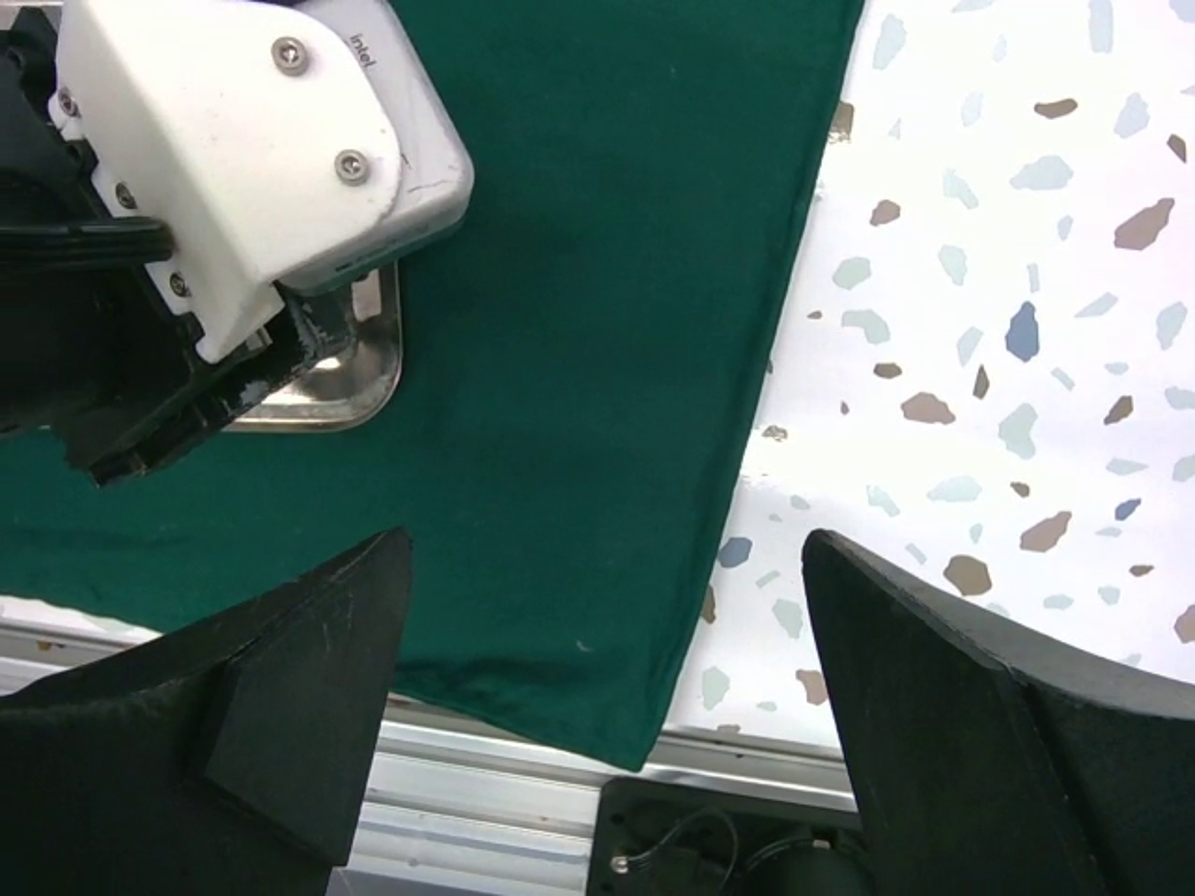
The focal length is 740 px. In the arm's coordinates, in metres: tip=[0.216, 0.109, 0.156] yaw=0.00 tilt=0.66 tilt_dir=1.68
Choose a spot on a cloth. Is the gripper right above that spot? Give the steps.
Cloth: at (553, 452)
Going straight down, the gripper lands at: (640, 423)
Error right in the picture ≈ -0.035 m
Error up in the picture ≈ -0.013 m
Picture right, in the arm's axes = (cos(yaw), sin(yaw)) = (cos(0.00), sin(0.00)) = (1.000, 0.000)
Picture up, in the arm's axes = (-sin(yaw), cos(yaw)) = (0.000, 1.000)
Move = error right · picture right + error up · picture up = -0.035 · (1.000, 0.000) + (-0.013) · (0.000, 1.000) = (-0.035, -0.013) m
Goal = tip + move = (0.216, 0.109) + (-0.035, -0.013) = (0.181, 0.096) m
Distance to move = √((-0.035)² + (-0.013)²) = 0.037 m
Lined up (within 0.02 m)? 0.037 ≥ 0.02, so no
